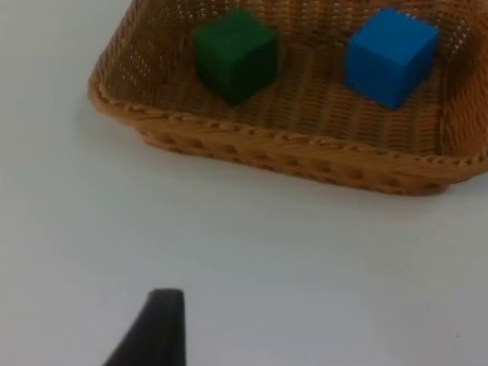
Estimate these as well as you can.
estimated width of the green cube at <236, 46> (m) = 0.074
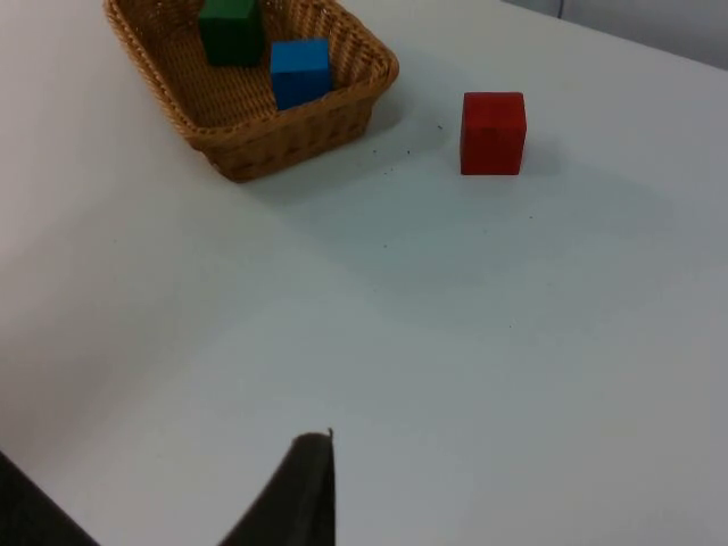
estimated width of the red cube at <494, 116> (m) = 0.050
